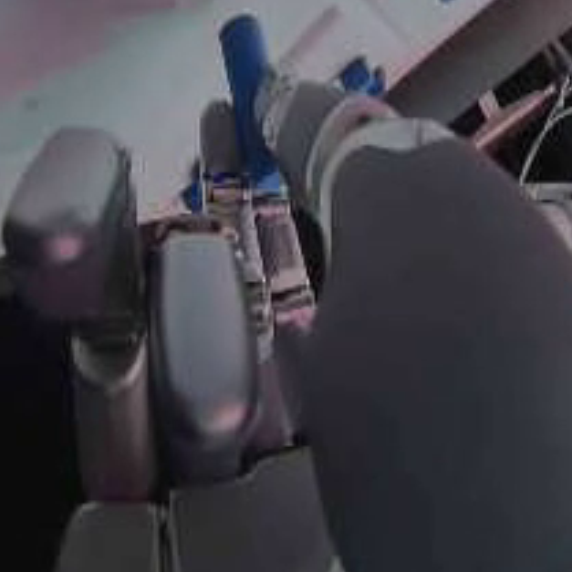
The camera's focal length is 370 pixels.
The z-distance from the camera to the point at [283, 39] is 18.9 centimetres.
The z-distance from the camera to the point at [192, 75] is 17.5 centimetres.
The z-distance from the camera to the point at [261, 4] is 15.5 centimetres.
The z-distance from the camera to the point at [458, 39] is 30.6 centimetres.
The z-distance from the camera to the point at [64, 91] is 13.5 centimetres.
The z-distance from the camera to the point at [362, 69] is 23.6 centimetres.
